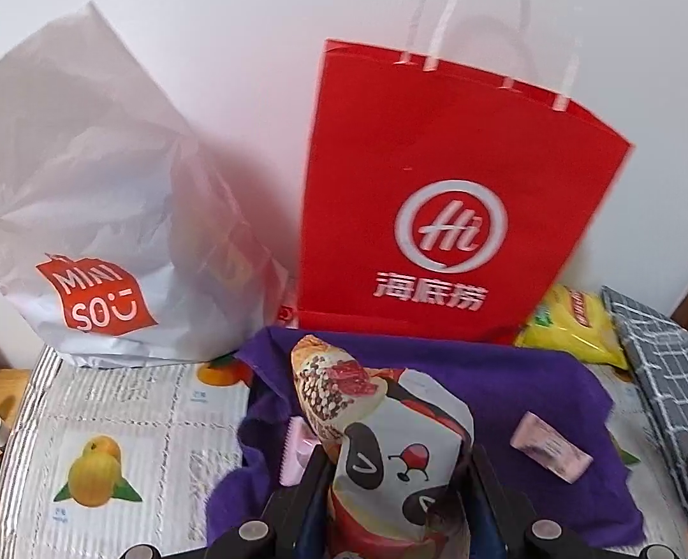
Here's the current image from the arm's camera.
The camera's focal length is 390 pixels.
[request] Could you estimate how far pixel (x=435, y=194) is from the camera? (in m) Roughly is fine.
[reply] 0.28
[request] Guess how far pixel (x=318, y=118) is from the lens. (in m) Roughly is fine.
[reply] 0.24
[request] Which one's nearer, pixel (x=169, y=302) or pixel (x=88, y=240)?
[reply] pixel (x=88, y=240)
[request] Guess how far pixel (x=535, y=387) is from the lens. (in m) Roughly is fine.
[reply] 0.36
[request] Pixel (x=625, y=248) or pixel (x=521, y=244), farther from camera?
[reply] pixel (x=625, y=248)
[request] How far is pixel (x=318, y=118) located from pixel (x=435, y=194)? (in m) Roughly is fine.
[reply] 0.10
